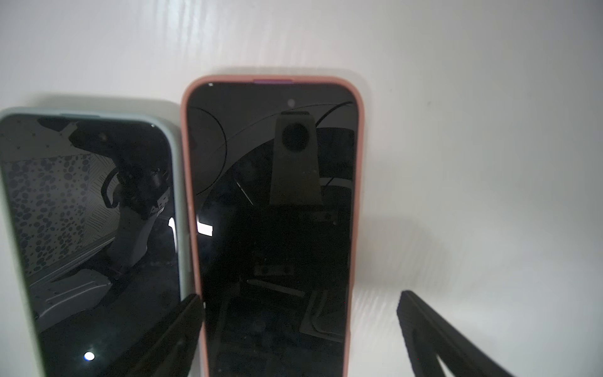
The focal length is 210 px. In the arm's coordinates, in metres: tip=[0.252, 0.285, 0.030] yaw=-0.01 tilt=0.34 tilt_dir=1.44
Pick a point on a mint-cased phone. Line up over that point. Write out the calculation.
Mint-cased phone: pixel (88, 228)
Where the gripper would land: (299, 293)
Gap right in the picture ≈ -0.093 m
Gap up in the picture ≈ 0.032 m
Picture right, in the arm's axes = (cos(yaw), sin(yaw)) = (cos(-0.01), sin(-0.01)) = (1.000, -0.010)
Picture up, in the arm's axes = (-sin(yaw), cos(yaw)) = (0.010, 1.000)
Move = gap right × picture right + gap up × picture up = -0.093 × (1.000, -0.010) + 0.032 × (0.010, 1.000) = (-0.093, 0.033) m
Goal = tip + move = (0.252, 0.285) + (-0.093, 0.033) = (0.159, 0.318) m
Distance to move = √((-0.093)² + 0.033²) = 0.099 m
Lined up before the move (within 0.02 m)? 0.099 ≥ 0.02, so no
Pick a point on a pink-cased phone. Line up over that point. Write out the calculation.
Pink-cased phone: pixel (274, 212)
Where the gripper would land: (299, 293)
Gap right in the picture ≈ -0.012 m
Gap up in the picture ≈ 0.038 m
Picture right, in the arm's axes = (cos(yaw), sin(yaw)) = (cos(-0.01), sin(-0.01)) = (1.000, -0.010)
Picture up, in the arm's axes = (-sin(yaw), cos(yaw)) = (0.010, 1.000)
Move = gap right × picture right + gap up × picture up = -0.012 × (1.000, -0.010) + 0.038 × (0.010, 1.000) = (-0.012, 0.038) m
Goal = tip + move = (0.252, 0.285) + (-0.012, 0.038) = (0.240, 0.323) m
Distance to move = √((-0.012)² + 0.038²) = 0.040 m
Lined up before the move (within 0.02 m)? 0.040 ≥ 0.02, so no
